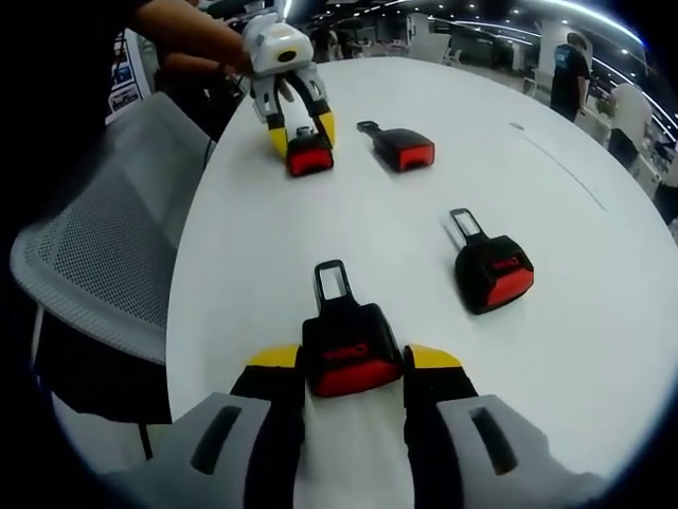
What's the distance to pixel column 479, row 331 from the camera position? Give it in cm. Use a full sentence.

Measured from the camera, pixel column 479, row 331 is 12.2 cm away.

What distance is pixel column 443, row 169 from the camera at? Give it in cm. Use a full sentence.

Pixel column 443, row 169 sits 22.9 cm from the camera.

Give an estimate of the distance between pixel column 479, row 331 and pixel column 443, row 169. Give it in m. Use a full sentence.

The real-world distance between pixel column 479, row 331 and pixel column 443, row 169 is approximately 0.184 m.

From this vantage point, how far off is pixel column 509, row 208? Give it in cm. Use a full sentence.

The estimated depth of pixel column 509, row 208 from the camera is 18.3 cm.

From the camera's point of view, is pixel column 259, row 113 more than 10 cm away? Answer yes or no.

Yes.

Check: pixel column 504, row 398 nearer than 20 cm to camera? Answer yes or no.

Yes.

